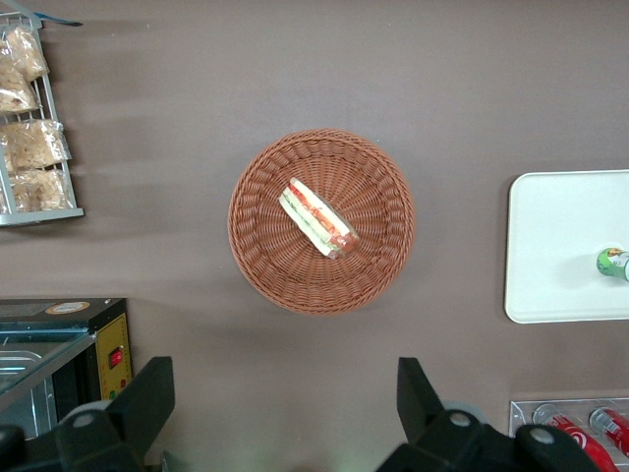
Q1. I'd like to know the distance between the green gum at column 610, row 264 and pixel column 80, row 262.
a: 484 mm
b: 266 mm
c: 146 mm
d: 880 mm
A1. d

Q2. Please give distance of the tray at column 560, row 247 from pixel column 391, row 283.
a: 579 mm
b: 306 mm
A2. b

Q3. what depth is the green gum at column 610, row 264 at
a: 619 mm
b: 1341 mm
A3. a

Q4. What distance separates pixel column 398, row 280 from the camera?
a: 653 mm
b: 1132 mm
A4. a

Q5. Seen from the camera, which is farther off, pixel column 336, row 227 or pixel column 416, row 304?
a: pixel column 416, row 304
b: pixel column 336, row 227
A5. a

